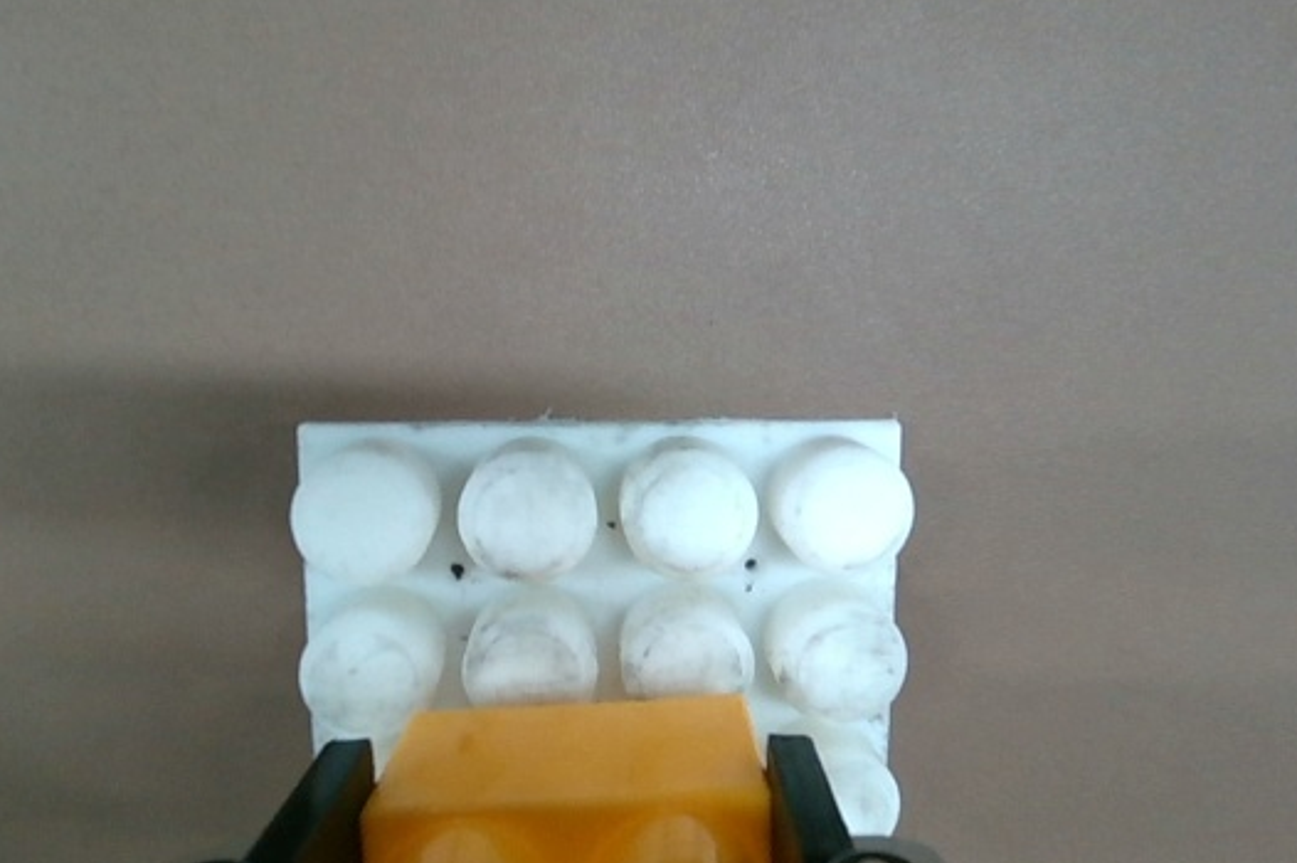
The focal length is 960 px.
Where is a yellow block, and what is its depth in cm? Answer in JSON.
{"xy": [568, 834], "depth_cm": 13.6}
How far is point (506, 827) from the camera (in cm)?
13.6
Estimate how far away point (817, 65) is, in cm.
20.2
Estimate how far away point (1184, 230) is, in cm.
21.3
